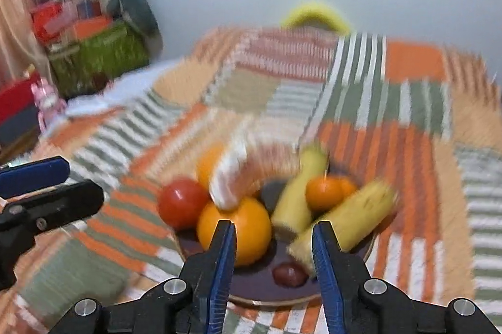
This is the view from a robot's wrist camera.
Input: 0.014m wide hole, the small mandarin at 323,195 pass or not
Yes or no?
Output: No
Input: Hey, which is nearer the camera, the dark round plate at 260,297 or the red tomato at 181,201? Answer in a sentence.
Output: The dark round plate at 260,297 and the red tomato at 181,201 differ in depth, and the closer of them is the dark round plate.
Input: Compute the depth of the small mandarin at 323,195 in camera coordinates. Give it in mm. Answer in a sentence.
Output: The camera is separated from the small mandarin at 323,195 by 257mm.
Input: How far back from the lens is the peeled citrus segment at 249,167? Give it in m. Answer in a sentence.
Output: The camera is separated from the peeled citrus segment at 249,167 by 0.263m.
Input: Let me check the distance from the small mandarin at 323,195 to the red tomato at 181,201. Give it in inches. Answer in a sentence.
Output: The red tomato at 181,201 lies at a distance from the small mandarin at 323,195 of about 4.9in.
